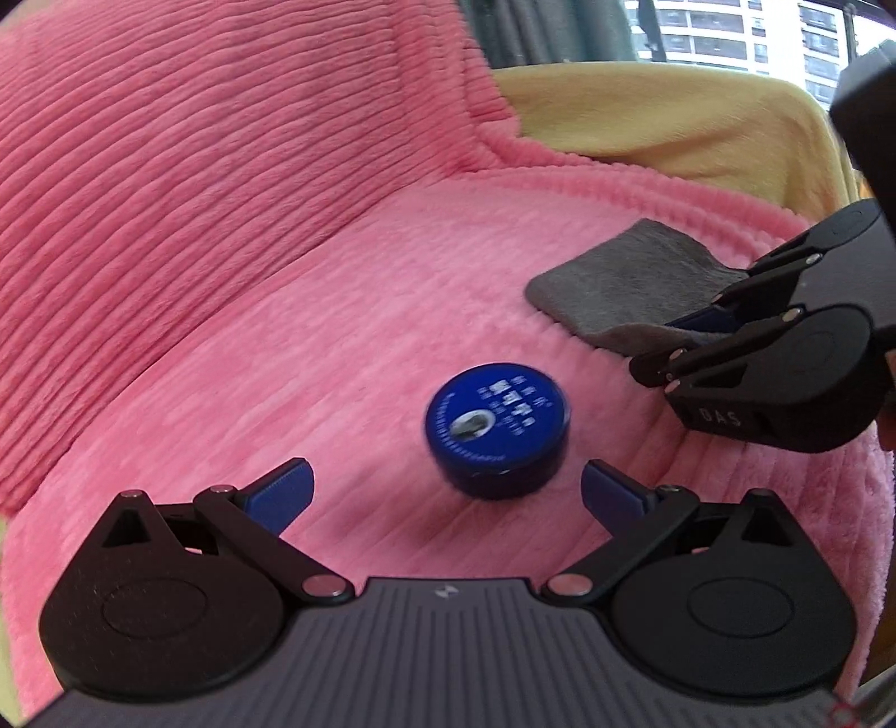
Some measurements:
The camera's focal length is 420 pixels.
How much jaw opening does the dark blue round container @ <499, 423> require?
around 6.2 cm
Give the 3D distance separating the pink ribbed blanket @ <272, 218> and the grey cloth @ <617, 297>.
around 32.3 cm
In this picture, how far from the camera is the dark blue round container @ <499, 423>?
around 17.7 cm
